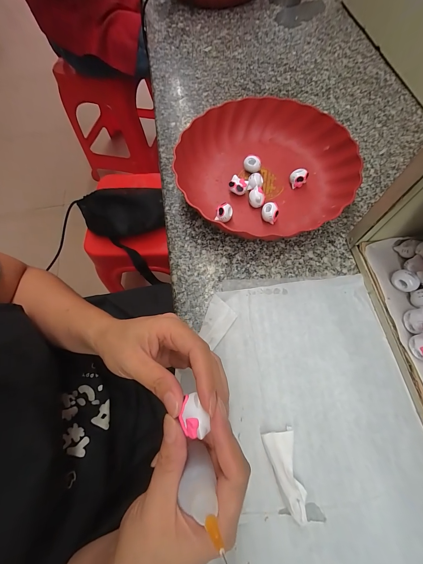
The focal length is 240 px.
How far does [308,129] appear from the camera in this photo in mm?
372

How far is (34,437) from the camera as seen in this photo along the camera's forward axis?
190 millimetres

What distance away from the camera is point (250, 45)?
52.1 centimetres

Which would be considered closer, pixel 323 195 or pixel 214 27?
pixel 323 195

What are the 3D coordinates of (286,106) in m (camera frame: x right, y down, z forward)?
(0.115, -0.268, 0.371)

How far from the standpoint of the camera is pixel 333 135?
0.35 meters

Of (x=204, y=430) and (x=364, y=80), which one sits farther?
(x=364, y=80)

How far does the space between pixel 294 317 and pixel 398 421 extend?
0.14 metres

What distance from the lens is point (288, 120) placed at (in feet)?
1.25

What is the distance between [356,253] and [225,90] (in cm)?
40.0

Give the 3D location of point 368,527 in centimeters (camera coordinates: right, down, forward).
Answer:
(13.5, 21.2, 20.9)

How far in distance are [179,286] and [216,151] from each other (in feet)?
0.79

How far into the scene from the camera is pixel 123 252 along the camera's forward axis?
638mm

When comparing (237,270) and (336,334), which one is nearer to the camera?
(336,334)

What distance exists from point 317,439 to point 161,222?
0.53 meters

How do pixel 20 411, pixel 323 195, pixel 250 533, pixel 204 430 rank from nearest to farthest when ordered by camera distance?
pixel 204 430 < pixel 20 411 < pixel 250 533 < pixel 323 195

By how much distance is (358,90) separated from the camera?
443 mm

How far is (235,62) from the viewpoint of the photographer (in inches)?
19.62

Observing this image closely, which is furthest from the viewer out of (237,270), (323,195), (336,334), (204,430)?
(323,195)

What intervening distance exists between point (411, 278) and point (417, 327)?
5.3 cm

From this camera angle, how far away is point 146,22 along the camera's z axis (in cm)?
58.2

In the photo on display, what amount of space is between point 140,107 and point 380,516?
73.60 inches

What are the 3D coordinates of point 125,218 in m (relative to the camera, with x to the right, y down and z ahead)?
(-0.219, -0.161, 0.619)
